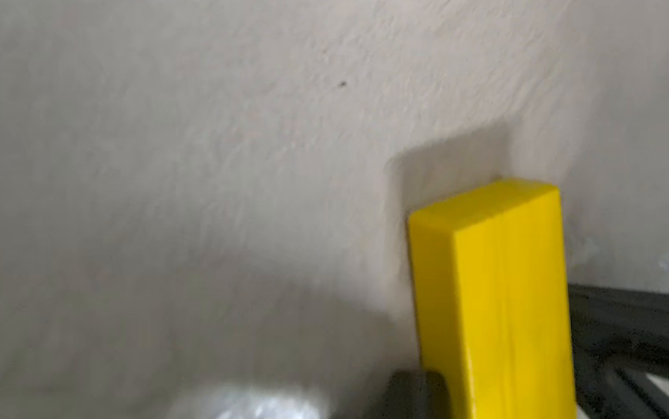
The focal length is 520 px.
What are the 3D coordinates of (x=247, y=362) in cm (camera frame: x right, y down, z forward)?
(-1.2, 2.0, 8.3)

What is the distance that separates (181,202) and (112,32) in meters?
0.022

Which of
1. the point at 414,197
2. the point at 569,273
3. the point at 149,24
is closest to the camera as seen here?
the point at 149,24

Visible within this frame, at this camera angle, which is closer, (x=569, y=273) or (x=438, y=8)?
(x=438, y=8)

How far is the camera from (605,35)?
0.366 ft

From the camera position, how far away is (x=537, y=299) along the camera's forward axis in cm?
9.6

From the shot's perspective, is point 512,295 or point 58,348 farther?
point 512,295

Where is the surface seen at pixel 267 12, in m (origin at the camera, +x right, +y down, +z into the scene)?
(-0.010, -0.027, 0.075)

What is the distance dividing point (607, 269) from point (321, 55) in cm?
9.1

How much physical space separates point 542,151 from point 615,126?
0.095 ft

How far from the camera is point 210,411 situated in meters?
0.082

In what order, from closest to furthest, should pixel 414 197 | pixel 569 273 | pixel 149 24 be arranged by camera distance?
pixel 149 24, pixel 414 197, pixel 569 273

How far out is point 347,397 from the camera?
9.3 centimetres

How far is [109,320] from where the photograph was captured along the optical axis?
0.242ft

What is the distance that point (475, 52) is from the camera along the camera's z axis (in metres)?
0.093

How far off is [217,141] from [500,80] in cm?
5.6

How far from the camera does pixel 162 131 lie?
2.80 inches

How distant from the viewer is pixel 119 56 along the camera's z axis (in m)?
0.067

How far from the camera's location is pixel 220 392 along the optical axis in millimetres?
82

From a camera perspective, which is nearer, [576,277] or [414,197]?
[414,197]

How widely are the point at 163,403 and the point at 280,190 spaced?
0.097 feet

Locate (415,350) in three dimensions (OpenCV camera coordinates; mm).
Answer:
(15, 23, 99)

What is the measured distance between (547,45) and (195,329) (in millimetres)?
83
